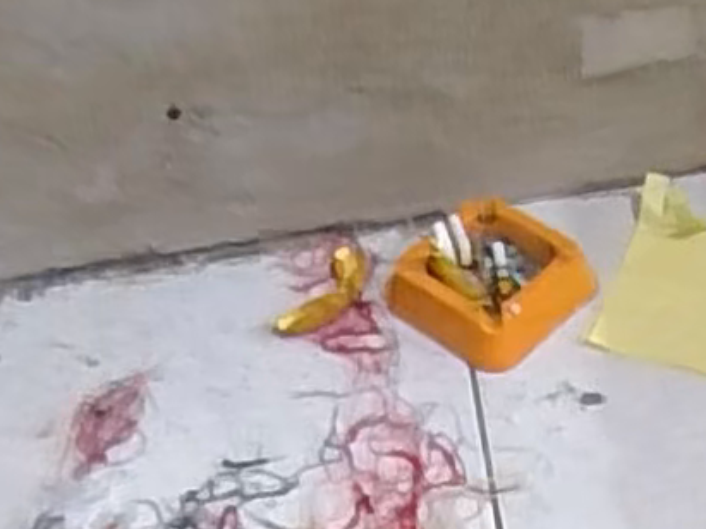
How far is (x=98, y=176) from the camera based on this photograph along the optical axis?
2.701 ft

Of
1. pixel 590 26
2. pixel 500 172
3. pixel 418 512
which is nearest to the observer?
pixel 418 512

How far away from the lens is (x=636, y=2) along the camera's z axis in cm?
74.3

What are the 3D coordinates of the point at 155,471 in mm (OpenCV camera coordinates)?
(-120, 127, 739)

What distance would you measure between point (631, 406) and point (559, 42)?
0.796ft

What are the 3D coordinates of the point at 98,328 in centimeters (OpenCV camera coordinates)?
(-17.2, 4.4, 82.9)

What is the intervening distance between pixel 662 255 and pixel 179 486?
353mm

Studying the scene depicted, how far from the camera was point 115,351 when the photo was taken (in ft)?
2.66

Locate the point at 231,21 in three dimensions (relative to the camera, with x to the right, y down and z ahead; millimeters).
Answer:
(-74, -150, 744)

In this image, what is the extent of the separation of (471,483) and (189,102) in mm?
309

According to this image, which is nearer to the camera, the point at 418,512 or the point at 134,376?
the point at 418,512

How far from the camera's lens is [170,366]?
2.600ft

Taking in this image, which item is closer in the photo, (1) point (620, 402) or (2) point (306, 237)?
(1) point (620, 402)

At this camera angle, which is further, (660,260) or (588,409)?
(660,260)

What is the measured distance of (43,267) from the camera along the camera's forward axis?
2.861 ft

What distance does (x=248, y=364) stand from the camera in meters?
0.79

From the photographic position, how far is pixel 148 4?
73.7cm

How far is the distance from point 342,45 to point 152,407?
26.2 centimetres

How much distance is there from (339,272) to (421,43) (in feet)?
0.55

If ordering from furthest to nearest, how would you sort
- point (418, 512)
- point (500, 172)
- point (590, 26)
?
point (500, 172)
point (590, 26)
point (418, 512)

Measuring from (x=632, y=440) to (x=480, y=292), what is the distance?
0.14 metres

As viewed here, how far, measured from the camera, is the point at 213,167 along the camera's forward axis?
0.83 m

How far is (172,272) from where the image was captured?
2.846 feet
